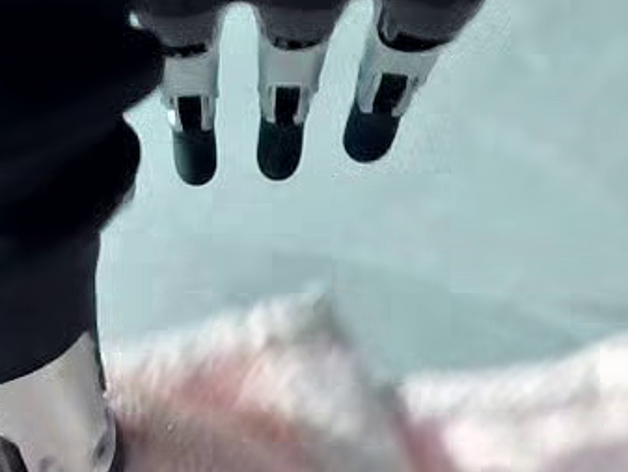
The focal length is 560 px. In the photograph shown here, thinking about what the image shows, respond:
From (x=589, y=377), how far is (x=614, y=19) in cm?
24.6

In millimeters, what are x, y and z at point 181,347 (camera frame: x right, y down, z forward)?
(-39, 33, 161)

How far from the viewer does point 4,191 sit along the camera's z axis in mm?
47

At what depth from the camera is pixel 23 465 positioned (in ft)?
0.277

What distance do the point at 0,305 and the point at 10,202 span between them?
0.043 feet

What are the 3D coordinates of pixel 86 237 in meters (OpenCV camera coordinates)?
(-0.025, 0.000, 0.059)

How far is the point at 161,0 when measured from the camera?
0.230 ft

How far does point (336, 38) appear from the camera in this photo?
0.268m

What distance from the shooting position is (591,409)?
190 millimetres

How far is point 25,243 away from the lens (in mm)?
52

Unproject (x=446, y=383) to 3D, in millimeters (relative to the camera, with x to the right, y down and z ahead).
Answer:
(42, 48, 192)

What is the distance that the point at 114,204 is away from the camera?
6.2cm

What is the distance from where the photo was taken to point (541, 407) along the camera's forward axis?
18.9 cm

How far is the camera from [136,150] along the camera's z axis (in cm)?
6.7
